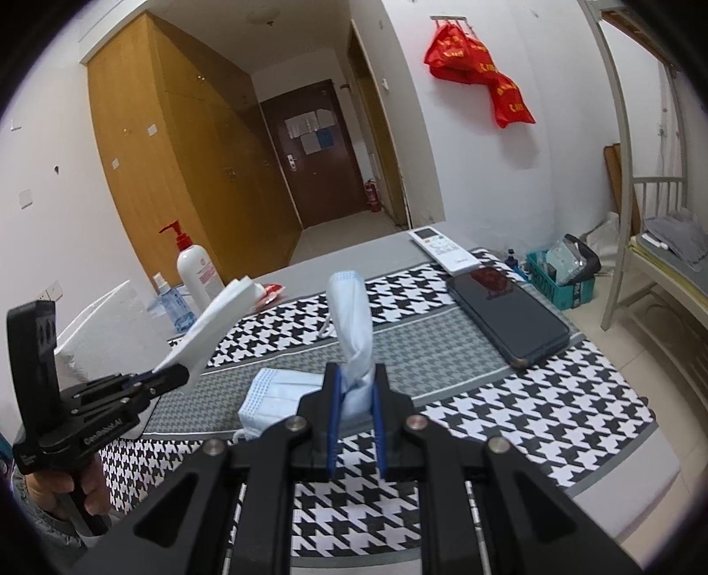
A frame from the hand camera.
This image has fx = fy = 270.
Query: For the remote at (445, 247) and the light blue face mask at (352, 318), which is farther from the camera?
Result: the remote
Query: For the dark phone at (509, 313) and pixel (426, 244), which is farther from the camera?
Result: pixel (426, 244)
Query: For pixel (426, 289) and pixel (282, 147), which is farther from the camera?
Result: pixel (282, 147)
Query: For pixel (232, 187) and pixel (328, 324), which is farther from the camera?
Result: pixel (232, 187)
